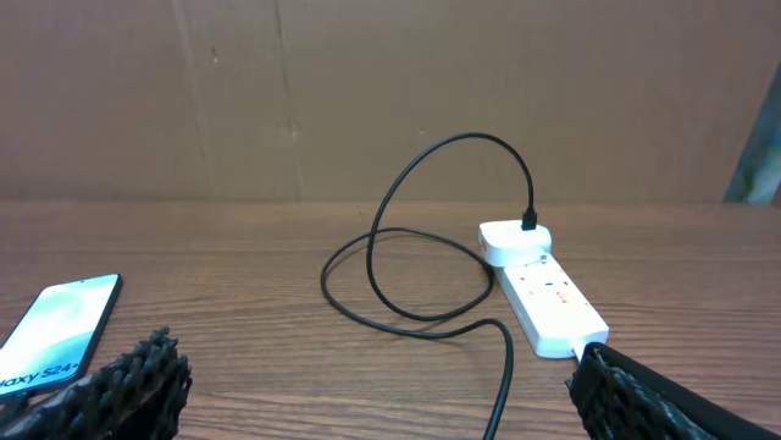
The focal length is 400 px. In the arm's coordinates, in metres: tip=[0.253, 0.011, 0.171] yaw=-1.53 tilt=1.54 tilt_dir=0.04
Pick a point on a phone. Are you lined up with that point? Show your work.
Phone: at (46, 350)
Spot straight below the gripper: below the picture
Error right in the picture: about -0.301 m
Error up in the picture: about 0.183 m
Picture right, in the arm's axes = (cos(yaw), sin(yaw)) = (cos(-1.53), sin(-1.53)) = (0.041, -0.999)
Picture up, in the arm's axes = (-sin(yaw), cos(yaw)) = (0.999, 0.041)
Move = error right * picture right + error up * picture up = -0.301 * (0.041, -0.999) + 0.183 * (0.999, 0.041) = (0.170, 0.308) m
Goal = tip + move = (0.253, 0.011) + (0.170, 0.308) = (0.423, 0.319) m
Distance to move = sqrt(0.170^2 + 0.308^2) = 0.352 m
Lined up (within 0.02 m)? 0.352 >= 0.02, so no
